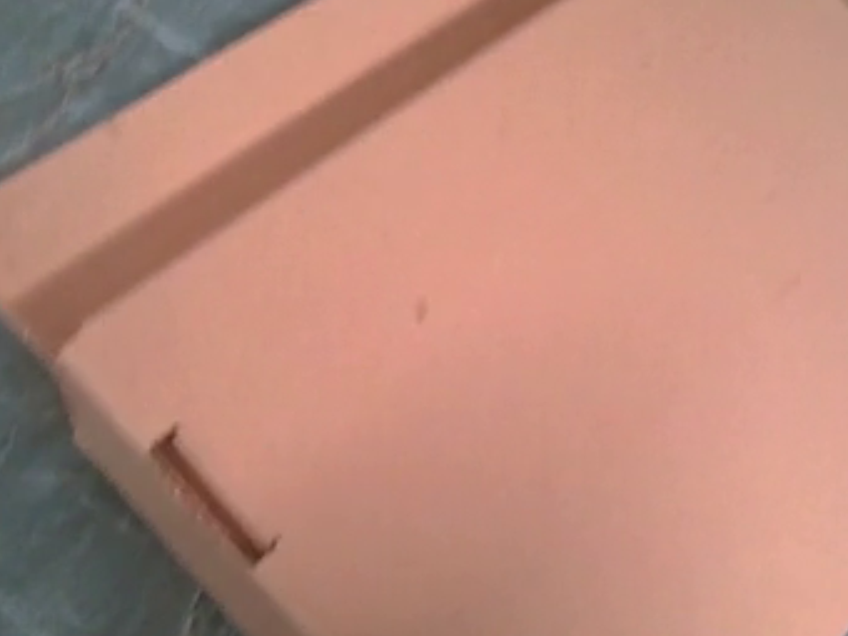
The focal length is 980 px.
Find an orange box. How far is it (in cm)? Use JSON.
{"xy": [552, 315], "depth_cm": 14.2}
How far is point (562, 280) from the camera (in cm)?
14.4
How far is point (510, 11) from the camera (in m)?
0.201
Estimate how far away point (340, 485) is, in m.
0.127
